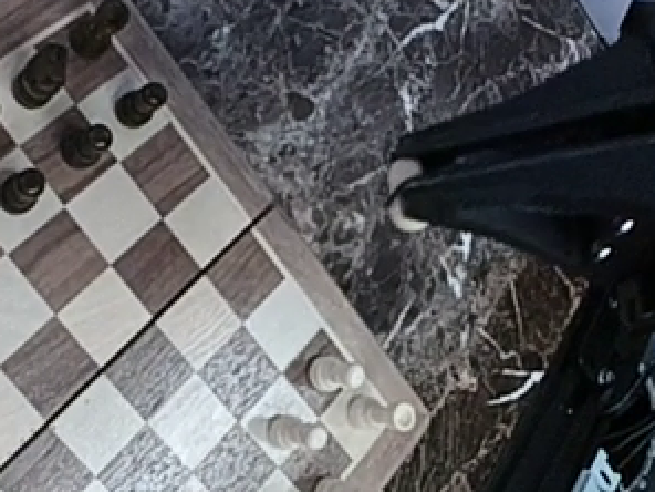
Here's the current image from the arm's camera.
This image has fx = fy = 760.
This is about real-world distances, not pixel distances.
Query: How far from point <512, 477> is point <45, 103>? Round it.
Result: 14 inches
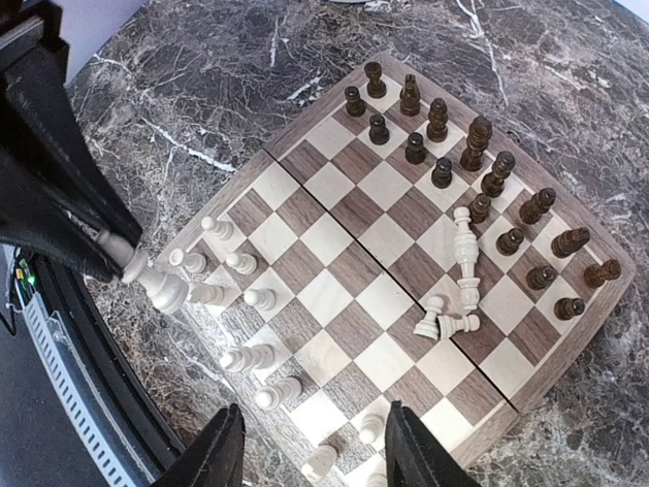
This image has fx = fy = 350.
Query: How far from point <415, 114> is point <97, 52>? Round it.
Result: 22 inches
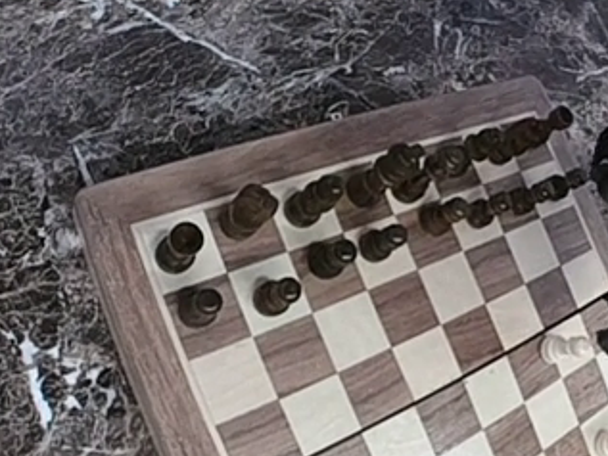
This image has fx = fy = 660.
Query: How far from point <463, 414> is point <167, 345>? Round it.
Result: 6 inches
